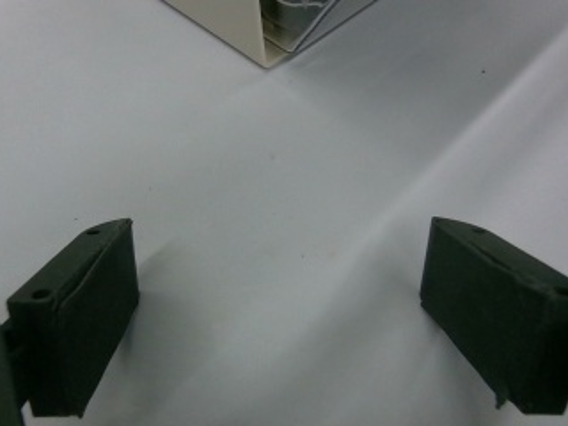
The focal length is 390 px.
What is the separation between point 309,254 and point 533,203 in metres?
0.07

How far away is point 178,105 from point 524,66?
13.9 cm

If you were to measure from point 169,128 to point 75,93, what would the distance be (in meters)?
0.04

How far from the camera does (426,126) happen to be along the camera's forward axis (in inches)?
5.60

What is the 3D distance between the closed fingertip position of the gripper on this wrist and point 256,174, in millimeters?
25

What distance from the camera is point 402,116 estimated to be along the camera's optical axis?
0.14 meters

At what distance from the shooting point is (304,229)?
117mm

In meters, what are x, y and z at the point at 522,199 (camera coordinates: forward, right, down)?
(0.130, 0.076, -0.004)

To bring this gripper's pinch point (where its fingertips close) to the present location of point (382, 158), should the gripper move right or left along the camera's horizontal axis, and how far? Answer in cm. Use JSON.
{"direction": "right", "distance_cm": 3.3}

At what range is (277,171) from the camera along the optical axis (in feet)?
0.42

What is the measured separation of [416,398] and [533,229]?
2.58 inches

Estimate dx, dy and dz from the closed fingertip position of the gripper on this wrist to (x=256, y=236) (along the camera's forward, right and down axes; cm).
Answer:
(0.1, -0.8, 0.0)

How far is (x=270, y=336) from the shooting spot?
0.330 feet

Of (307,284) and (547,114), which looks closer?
(307,284)

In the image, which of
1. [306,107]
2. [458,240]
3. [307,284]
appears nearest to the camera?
[458,240]

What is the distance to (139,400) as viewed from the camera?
9.0 cm

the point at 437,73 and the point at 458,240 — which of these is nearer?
the point at 458,240

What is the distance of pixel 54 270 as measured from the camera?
0.202 feet

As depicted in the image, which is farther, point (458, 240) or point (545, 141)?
point (545, 141)

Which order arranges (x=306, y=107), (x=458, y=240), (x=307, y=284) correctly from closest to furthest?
(x=458, y=240) → (x=307, y=284) → (x=306, y=107)

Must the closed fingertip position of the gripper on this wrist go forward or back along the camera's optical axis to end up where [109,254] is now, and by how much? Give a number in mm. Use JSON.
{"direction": "back", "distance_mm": 40}

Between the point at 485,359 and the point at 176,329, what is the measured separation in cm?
7.0

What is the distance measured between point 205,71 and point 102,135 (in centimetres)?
4.7

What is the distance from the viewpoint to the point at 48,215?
112 mm

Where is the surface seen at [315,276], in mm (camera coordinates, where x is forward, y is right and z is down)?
(110, 8, 18)

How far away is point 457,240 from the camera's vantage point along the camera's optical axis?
0.08m

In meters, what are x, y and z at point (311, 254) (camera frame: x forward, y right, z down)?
(0.113, 0.008, 0.012)
